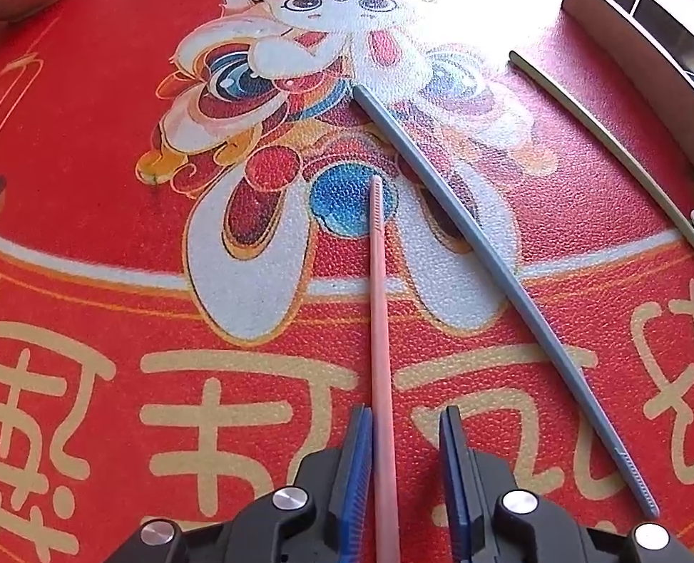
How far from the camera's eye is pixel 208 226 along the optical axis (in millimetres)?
167

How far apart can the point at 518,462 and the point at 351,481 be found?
0.07m

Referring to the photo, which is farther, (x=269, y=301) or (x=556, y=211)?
(x=556, y=211)

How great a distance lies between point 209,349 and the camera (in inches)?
5.57

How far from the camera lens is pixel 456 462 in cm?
9.0

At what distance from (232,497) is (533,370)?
106mm

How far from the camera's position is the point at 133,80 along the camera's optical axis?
0.733ft

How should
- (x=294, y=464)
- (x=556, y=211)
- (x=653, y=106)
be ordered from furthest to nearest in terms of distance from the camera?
(x=653, y=106)
(x=556, y=211)
(x=294, y=464)

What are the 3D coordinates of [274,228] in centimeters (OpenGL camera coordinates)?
(-2.8, 2.0, -16.6)

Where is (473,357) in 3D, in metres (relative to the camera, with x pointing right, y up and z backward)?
(0.042, -0.025, -0.140)

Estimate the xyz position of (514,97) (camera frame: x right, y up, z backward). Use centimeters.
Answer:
(8.9, 10.3, -21.5)

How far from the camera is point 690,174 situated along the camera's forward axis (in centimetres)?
19.4

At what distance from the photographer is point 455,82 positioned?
8.61 inches

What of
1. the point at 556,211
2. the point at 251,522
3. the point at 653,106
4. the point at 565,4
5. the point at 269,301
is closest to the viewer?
the point at 251,522

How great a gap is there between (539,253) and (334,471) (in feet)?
0.39

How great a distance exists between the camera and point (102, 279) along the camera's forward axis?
155mm

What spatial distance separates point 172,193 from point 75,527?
0.446ft

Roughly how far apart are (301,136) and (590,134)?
0.15 metres

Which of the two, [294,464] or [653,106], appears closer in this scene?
[294,464]

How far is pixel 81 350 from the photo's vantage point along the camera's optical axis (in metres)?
0.14

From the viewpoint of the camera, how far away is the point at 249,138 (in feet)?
0.63

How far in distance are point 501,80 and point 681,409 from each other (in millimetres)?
196

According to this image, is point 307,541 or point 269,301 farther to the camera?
point 269,301
